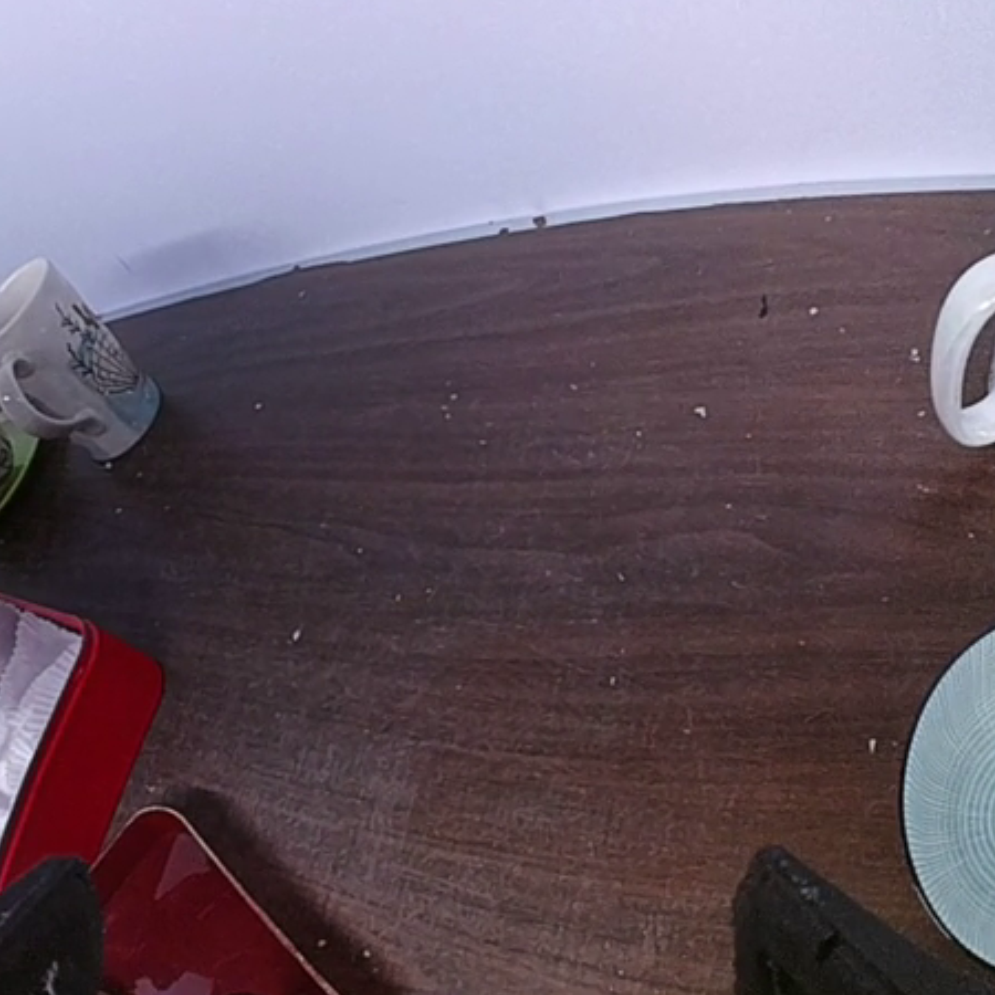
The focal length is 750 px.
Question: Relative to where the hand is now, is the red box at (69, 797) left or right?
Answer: left

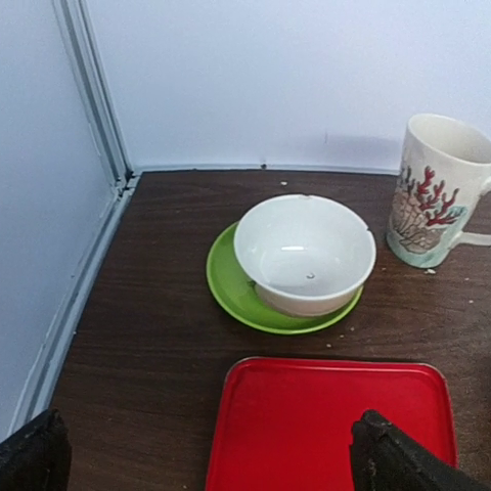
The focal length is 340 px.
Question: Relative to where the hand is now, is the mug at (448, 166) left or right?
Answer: right

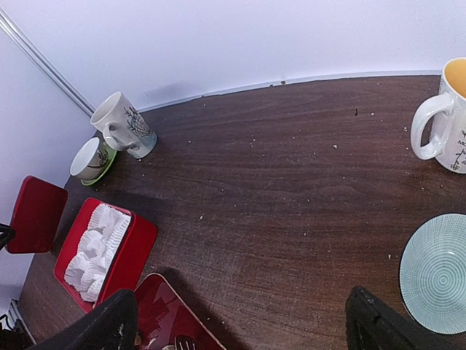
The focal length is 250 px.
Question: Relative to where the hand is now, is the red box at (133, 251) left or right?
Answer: left

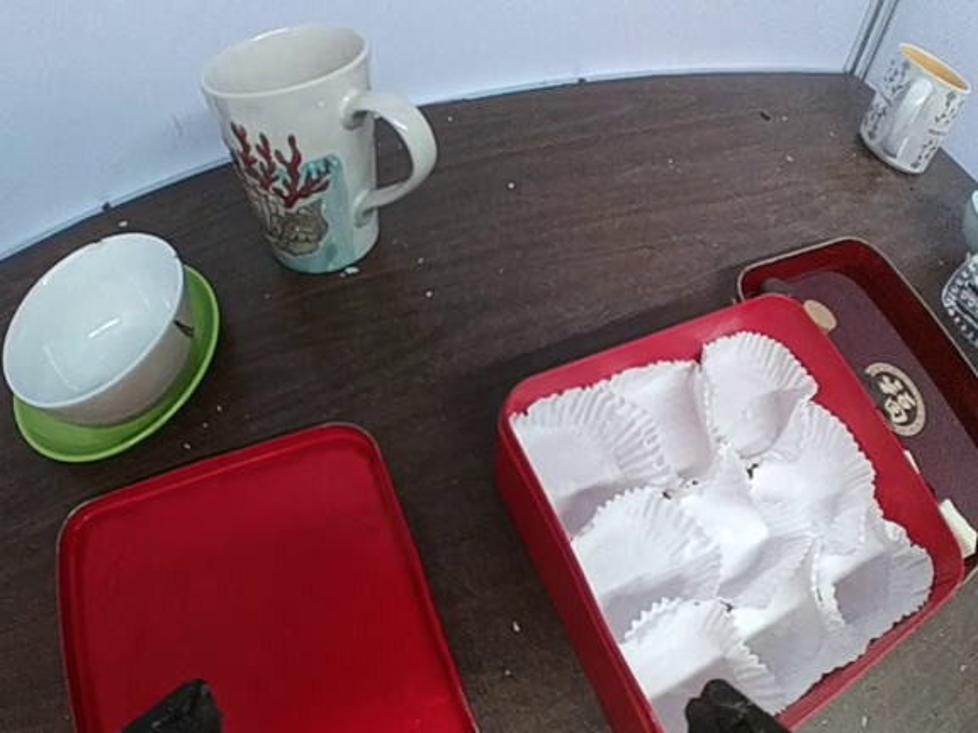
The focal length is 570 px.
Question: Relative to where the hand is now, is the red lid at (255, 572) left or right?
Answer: left

